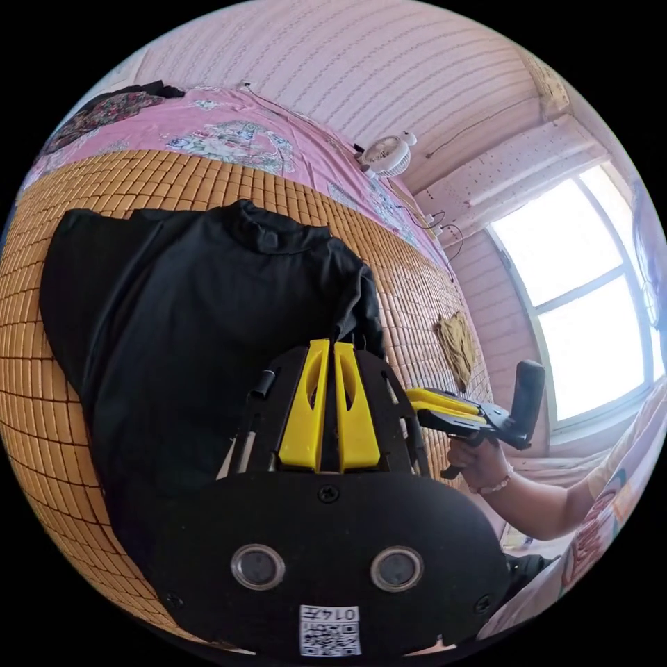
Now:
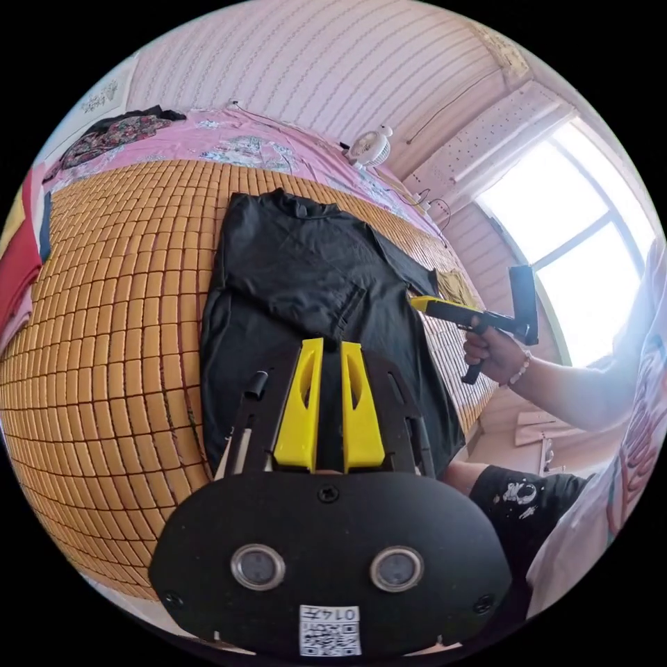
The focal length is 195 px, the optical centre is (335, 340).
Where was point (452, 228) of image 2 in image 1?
[460, 255]
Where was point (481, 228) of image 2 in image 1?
[490, 260]
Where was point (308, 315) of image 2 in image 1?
hidden
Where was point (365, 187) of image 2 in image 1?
[374, 202]
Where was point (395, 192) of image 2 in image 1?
[407, 210]
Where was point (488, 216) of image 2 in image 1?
[499, 248]
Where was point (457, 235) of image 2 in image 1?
[464, 263]
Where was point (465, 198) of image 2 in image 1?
[477, 224]
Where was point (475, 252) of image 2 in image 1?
[480, 285]
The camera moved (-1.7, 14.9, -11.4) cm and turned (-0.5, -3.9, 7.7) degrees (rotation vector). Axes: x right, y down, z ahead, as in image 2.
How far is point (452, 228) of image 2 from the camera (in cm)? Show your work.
In image 1: (460, 255)
Lens distortion: too large to triangulate
Depth: about 152.5 cm
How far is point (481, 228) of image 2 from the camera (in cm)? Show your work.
In image 1: (490, 260)
Lens distortion: too large to triangulate
Depth: about 130.9 cm
